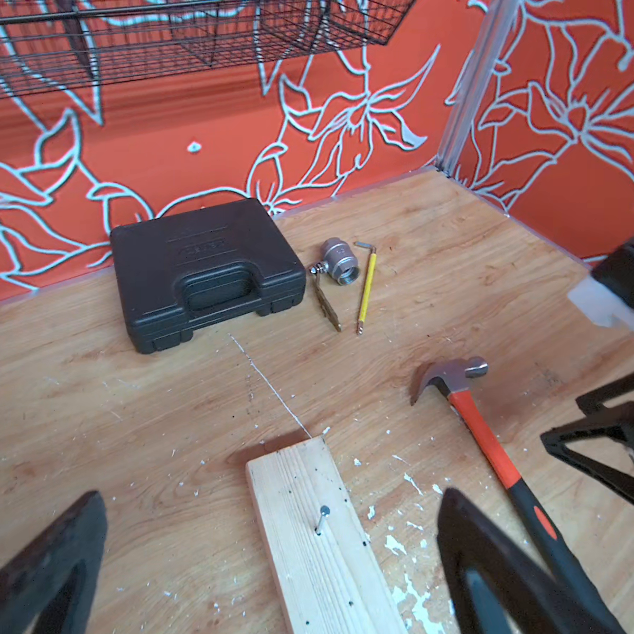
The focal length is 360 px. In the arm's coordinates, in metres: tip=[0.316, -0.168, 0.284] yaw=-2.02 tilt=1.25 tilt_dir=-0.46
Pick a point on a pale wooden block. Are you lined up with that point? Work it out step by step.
Pale wooden block: pixel (319, 553)
Going straight down, the gripper lands at: (266, 624)
Gap right in the picture ≈ 0.042 m
Gap up in the picture ≈ 0.038 m
Picture right, in the arm's axes = (cos(yaw), sin(yaw)) = (cos(-2.02), sin(-2.02)) = (-0.434, -0.901)
Picture up, in the arm's axes = (-sin(yaw), cos(yaw)) = (0.901, -0.434)
Move = gap right × picture right + gap up × picture up = 0.042 × (-0.434, -0.901) + 0.038 × (0.901, -0.434) = (0.016, -0.054) m
New position = tip + move = (0.316, -0.168) + (0.016, -0.054) = (0.332, -0.222) m
Distance to move = √(0.016² + (-0.054)²) = 0.056 m
Lined up (within 0.02 m)? 0.056 ≥ 0.02, so no
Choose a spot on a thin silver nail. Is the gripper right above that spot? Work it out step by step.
Thin silver nail: pixel (323, 514)
Going straight down, the gripper lands at: (266, 624)
Gap right in the picture ≈ 0.040 m
Gap up in the picture ≈ 0.050 m
Picture right, in the arm's axes = (cos(yaw), sin(yaw)) = (cos(-2.02), sin(-2.02)) = (-0.434, -0.901)
Picture up, in the arm's axes = (-sin(yaw), cos(yaw)) = (0.901, -0.434)
Move = gap right × picture right + gap up × picture up = 0.040 × (-0.434, -0.901) + 0.050 × (0.901, -0.434) = (0.028, -0.058) m
New position = tip + move = (0.316, -0.168) + (0.028, -0.058) = (0.344, -0.226) m
Distance to move = √(0.028² + (-0.058)²) = 0.064 m
Lined up (within 0.02 m)? 0.064 ≥ 0.02, so no
